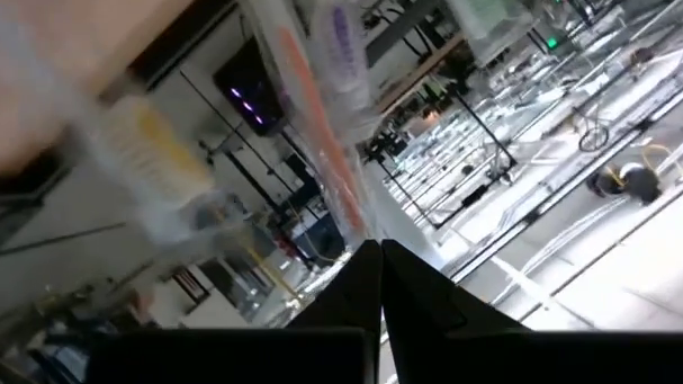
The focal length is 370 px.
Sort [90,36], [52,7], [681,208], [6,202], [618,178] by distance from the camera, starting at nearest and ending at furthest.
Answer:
[52,7] → [90,36] → [6,202] → [681,208] → [618,178]

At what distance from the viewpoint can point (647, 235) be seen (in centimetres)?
279.2

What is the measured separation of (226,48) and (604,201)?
135.06 inches

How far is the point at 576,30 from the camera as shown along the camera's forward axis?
4533 mm

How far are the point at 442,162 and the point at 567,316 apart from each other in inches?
73.94

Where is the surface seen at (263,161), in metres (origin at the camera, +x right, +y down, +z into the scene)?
(-0.716, -0.280, 3.370)

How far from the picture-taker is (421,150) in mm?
3995

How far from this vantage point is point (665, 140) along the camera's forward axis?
3.406 metres

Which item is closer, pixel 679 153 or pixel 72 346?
pixel 679 153

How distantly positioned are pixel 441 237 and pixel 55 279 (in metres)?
3.692

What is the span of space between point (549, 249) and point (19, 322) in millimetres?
4763

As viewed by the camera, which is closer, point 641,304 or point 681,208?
point 641,304

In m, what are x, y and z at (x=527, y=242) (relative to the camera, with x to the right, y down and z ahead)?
(1.781, 0.486, 3.469)

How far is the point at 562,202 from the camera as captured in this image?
3538 millimetres

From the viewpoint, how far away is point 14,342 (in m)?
3.346

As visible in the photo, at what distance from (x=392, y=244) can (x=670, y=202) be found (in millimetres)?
3816

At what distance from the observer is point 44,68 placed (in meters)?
0.234

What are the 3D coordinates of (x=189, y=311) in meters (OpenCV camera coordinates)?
(-2.407, 1.890, 5.762)

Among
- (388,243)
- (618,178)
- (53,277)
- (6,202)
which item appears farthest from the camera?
(618,178)

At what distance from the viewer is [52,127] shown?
28.4cm

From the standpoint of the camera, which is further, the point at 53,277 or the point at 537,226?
the point at 537,226

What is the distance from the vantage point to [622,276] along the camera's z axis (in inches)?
105.10

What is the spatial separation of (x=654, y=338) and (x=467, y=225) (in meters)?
4.198
